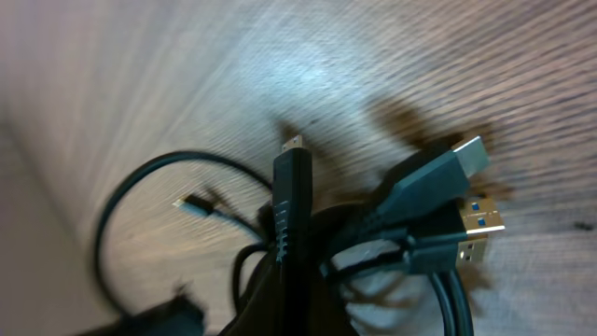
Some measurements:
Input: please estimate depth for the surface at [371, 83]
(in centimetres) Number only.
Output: 12.1
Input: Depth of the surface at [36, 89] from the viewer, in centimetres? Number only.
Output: 39.7
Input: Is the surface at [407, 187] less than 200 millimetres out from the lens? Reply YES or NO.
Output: YES
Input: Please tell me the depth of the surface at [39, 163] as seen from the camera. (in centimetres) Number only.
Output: 57.8
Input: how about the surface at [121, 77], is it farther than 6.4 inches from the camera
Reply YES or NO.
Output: YES
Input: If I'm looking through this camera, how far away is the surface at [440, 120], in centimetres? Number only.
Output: 11.0
